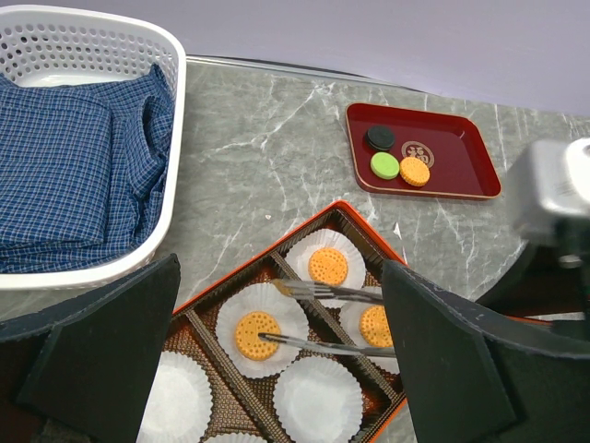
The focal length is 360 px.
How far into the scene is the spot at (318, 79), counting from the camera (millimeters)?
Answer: 609 millimeters.
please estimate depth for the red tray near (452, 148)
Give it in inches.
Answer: 23.4 inches or so.
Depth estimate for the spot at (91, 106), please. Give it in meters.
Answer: That's 0.428 meters.
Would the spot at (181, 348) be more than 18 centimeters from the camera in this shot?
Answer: yes
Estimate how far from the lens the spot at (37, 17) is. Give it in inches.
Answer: Maybe 17.2 inches.
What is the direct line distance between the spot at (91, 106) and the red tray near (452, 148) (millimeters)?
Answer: 531 millimeters
